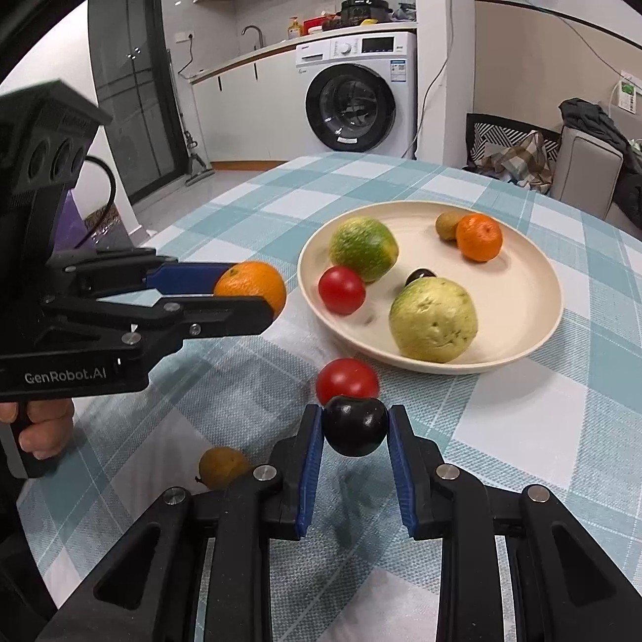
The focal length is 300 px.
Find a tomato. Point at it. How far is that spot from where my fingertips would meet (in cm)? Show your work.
Where the fingertips would meet: pixel (356, 425), depth ~ 12.9 cm
Tomato: pixel (341, 288), depth ~ 19.0 cm
Ahead = object depth - fingertip depth = 19.0 - 12.9 = 6.1 cm
Right of the fingertips ~ -0.9 cm
Down from the fingertips ~ -7.0 cm
Total distance = sqrt(ahead**2 + right**2 + down**2) = sqrt(6.1**2 + (-0.9)**2 + (-7.0)**2) = 9.3 cm
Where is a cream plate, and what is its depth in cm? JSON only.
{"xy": [516, 291], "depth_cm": 21.4}
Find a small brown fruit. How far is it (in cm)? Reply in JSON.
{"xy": [222, 464], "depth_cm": 12.3}
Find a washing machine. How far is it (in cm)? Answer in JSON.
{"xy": [357, 81], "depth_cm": 104.9}
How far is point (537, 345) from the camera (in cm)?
14.6
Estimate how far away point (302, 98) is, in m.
1.226
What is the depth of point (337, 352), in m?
0.190
